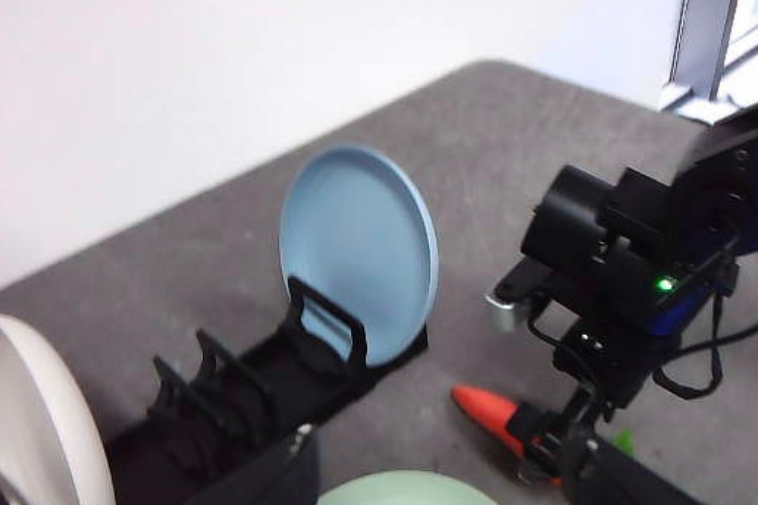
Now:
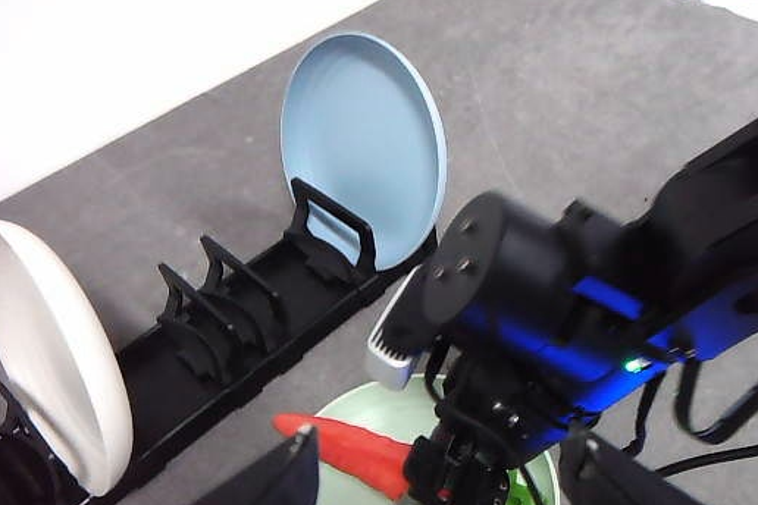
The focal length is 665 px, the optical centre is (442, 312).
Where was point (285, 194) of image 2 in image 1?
[281, 289]
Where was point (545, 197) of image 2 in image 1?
hidden
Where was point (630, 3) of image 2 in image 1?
[612, 118]
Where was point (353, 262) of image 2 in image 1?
[344, 357]
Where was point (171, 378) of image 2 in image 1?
[156, 471]
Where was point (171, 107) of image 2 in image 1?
[174, 203]
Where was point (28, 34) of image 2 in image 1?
[43, 134]
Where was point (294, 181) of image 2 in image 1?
[290, 279]
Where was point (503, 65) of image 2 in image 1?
[492, 171]
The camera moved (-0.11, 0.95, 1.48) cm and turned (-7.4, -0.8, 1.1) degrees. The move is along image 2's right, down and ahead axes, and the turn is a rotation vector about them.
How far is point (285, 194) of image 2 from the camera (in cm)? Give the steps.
Match in image 1: (281, 289)
Lens distortion: small
With the camera's turn undone = (281, 289) rotated by (7.4, 0.8, -1.1) degrees = (288, 205)
Parallax in y = 205 - 194 = 11 px
Pixels from centre = 205 - 312 = -107 px
Depth = (focal length * move down - pixels from centre * move ahead) / parallax = (665 * 0.95 - (-107) * 1.48) / 11 = (631.75 - (-158.36)) / 11 = 790.11 / 11 = 71.8 cm
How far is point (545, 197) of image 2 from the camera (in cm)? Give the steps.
Match in image 1: hidden, so can't triangulate
Depth by eye ≈ 66.6 cm
